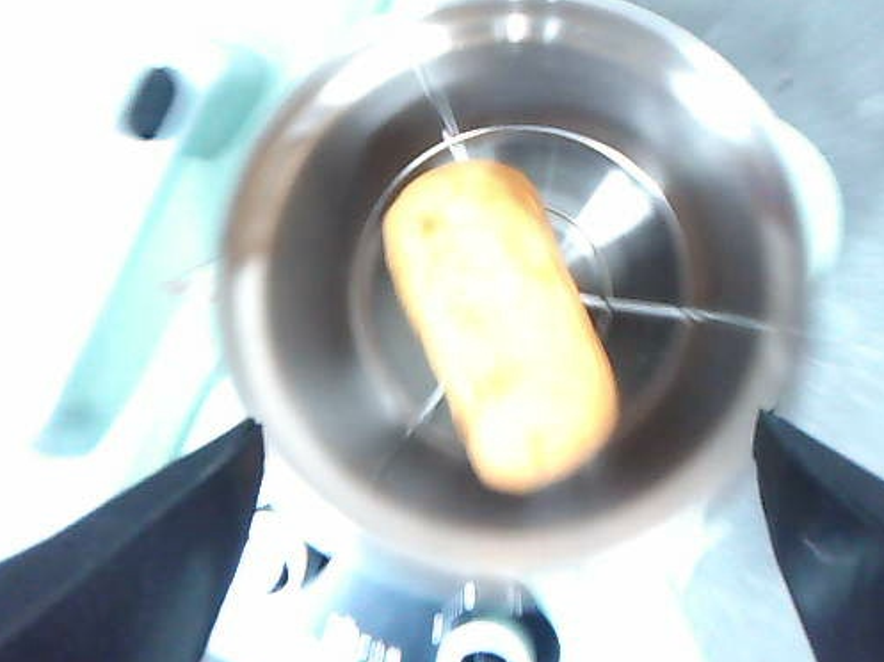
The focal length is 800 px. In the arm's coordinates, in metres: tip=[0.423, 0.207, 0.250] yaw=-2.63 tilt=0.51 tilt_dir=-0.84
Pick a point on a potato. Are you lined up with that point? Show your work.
Potato: at (484, 283)
Where the gripper would land: (547, 406)
Gap right in the image ≈ -0.016 m
Gap up in the image ≈ 0.031 m
Image right, in the arm's axes = (cos(yaw), sin(yaw)) = (cos(-2.63), sin(-2.63)) = (-0.872, -0.490)
Image up, in the arm's axes = (-sin(yaw), cos(yaw)) = (0.490, -0.872)
Move = gap right × image right + gap up × image up = -0.016 × (-0.872, -0.490) + 0.031 × (0.490, -0.872) = (0.029, -0.019) m
Goal = tip + move = (0.423, 0.207) + (0.029, -0.019) = (0.452, 0.188) m
Distance to move = √(0.029² + (-0.019)²) = 0.035 m
Lined up (within 0.02 m)? 0.035 ≥ 0.02, so no
